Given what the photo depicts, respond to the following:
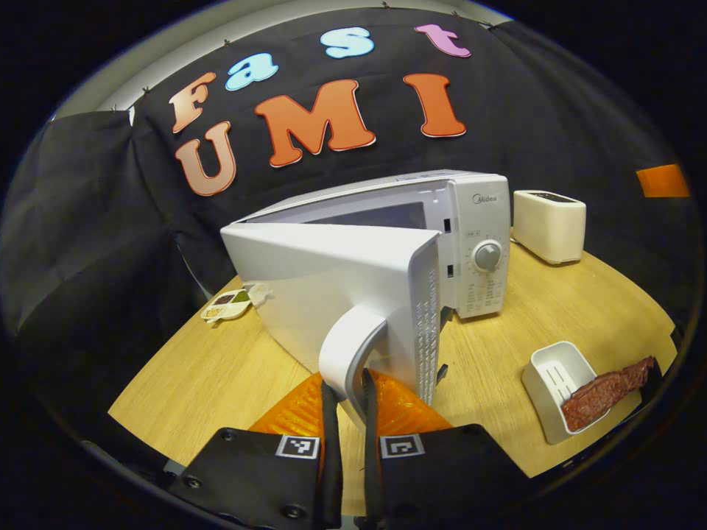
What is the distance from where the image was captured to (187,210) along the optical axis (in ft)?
2.844

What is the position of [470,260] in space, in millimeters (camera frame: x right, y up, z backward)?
(164, 8, -302)

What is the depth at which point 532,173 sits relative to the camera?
23.84 inches

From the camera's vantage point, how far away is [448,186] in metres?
0.274

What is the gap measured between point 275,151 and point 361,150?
0.955 ft

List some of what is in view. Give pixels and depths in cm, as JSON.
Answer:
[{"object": "microwave oven", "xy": [479, 243], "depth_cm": 28.8}]

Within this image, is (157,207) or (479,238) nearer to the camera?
(479,238)

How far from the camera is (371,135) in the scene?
2.122ft

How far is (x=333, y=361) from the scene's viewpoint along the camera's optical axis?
105 mm

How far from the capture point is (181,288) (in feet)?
2.924

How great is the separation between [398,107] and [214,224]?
89.0 cm

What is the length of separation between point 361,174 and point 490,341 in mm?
657

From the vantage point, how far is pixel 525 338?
277 mm

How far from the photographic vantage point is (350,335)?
0.364 feet

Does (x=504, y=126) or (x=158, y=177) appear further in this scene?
(x=158, y=177)

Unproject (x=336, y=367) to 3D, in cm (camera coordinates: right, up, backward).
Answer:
(-0.8, -5.6, -10.3)

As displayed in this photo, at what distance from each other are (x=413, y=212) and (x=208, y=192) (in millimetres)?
862

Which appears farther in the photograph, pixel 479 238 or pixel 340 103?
pixel 340 103
